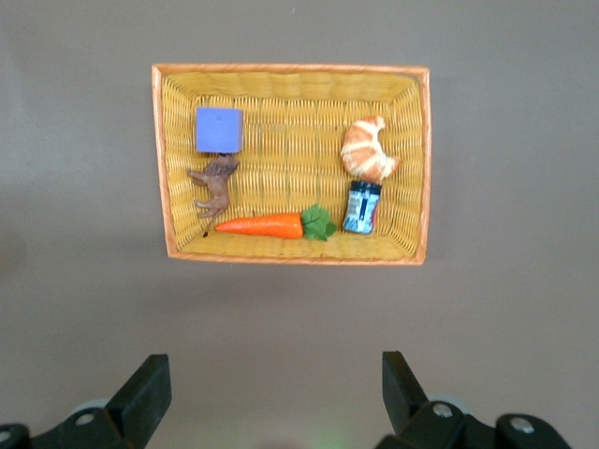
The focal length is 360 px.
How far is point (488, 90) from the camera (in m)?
0.561
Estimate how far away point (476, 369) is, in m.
0.633
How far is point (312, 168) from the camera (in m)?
0.583
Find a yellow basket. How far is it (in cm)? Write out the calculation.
Position in the image: (300, 108)
Edge pixels: (158, 163), (430, 165)
Size in the image = √((430 - 158)² + (165 - 163)²) = 272 px
True size ≈ 39.4 cm
Depth = focal length · true size / size in the image = 360 · 39.4 / 272 = 52.1 cm
